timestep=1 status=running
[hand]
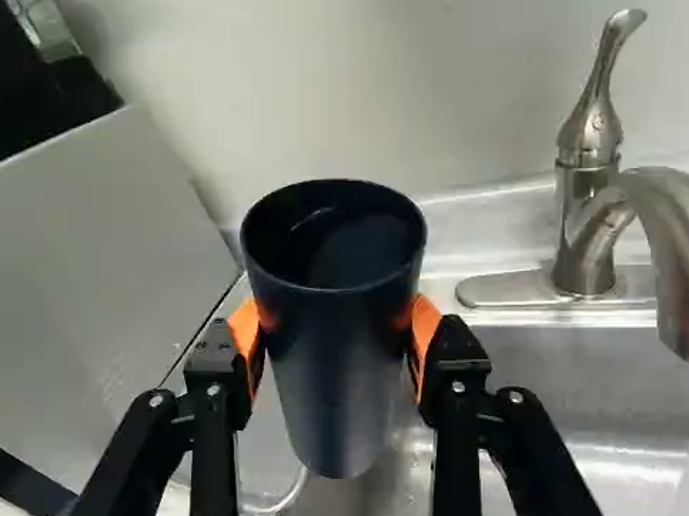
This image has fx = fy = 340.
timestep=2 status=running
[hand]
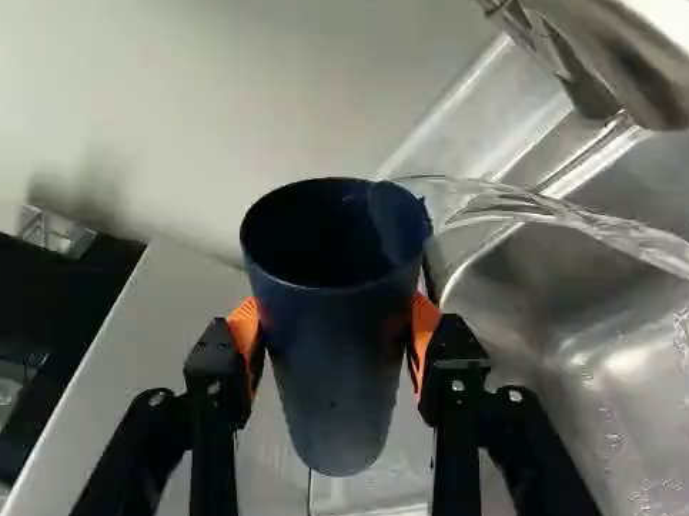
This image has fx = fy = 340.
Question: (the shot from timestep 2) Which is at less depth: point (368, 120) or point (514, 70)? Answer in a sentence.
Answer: Of point (368, 120) and point (514, 70), nearest the camera position is point (514, 70).

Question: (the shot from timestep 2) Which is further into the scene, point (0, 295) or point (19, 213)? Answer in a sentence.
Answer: For point (0, 295) versus point (19, 213), the deeper object is point (19, 213).

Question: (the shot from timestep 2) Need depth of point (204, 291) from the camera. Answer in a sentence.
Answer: The estimated depth of point (204, 291) from the camera is 497 millimeters.

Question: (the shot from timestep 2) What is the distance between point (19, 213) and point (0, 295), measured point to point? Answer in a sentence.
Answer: distance from point (19, 213) to point (0, 295) is roughly 138 millimeters

